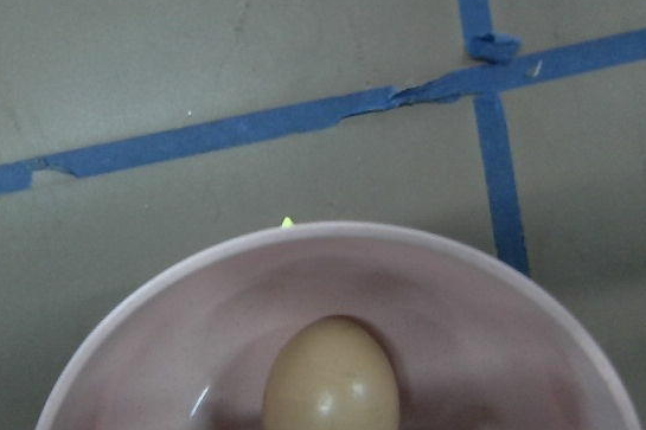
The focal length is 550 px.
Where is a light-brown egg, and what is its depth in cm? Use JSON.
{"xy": [332, 397], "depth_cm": 16.5}
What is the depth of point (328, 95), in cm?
18.4
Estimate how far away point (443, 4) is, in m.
0.180
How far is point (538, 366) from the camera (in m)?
0.146
